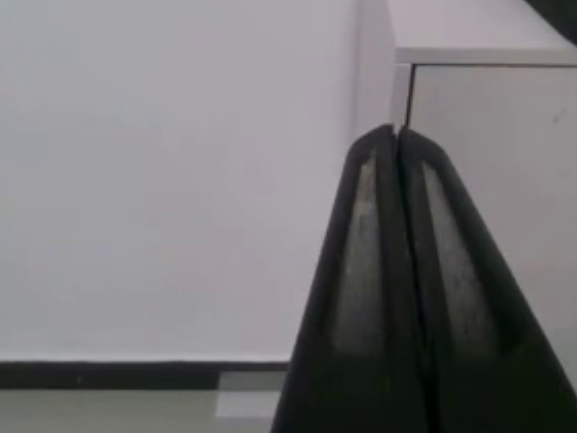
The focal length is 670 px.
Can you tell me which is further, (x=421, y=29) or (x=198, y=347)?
(x=198, y=347)

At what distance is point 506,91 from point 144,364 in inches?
27.52

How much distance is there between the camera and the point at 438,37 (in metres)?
0.287

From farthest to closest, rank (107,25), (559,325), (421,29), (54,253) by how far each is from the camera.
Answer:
(54,253) > (107,25) > (559,325) > (421,29)

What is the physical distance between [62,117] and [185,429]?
45.8 cm

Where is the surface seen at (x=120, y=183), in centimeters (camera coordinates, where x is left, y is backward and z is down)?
(16.8, -68.0, -3.4)

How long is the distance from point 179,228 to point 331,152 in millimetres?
191

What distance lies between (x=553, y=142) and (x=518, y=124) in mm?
24

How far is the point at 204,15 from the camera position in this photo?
551mm

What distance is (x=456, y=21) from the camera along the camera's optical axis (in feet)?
0.979

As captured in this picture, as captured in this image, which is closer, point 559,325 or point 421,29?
point 421,29

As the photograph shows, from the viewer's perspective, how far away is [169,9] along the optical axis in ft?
1.802

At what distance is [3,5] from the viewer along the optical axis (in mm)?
549

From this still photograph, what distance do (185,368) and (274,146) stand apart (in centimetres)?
38.6

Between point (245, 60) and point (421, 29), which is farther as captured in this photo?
point (245, 60)

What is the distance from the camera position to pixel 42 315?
0.828 meters

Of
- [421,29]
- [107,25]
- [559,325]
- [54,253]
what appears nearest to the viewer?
[421,29]

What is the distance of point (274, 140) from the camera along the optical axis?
2.089 feet

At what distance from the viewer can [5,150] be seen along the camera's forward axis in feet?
2.143

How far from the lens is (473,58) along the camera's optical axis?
0.286 meters

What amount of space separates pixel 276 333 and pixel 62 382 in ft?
0.972

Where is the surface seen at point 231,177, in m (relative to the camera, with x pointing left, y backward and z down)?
(0.057, -0.669, -0.040)

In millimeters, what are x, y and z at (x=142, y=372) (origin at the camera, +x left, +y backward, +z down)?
(190, -899, 203)
